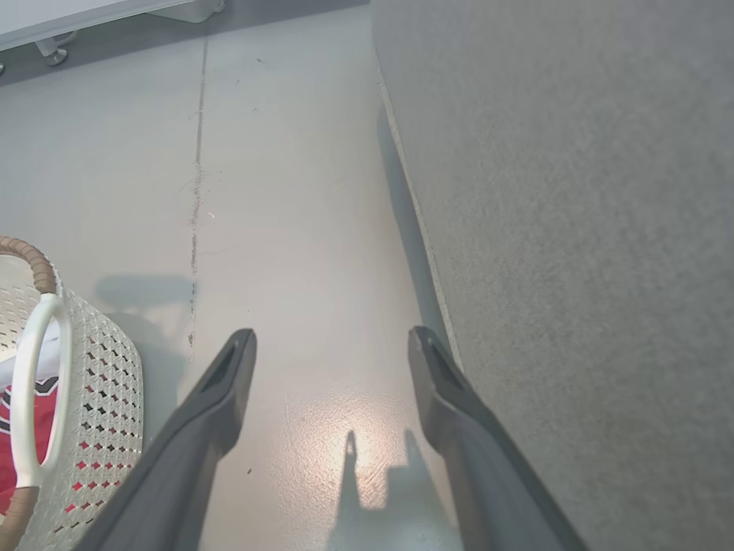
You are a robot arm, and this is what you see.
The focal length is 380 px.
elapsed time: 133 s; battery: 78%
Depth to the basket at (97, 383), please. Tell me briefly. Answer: Roughly 9.2 inches from the viewpoint.
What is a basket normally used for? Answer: Holding or carrying things
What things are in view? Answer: A woven-look basket with something red inside, a large grey panel, a pale floor, part of a white piece of furniture and two gripper fingers are in view.
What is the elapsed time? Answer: The elapsed time is 133 s.
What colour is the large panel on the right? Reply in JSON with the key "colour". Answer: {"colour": "grey"}
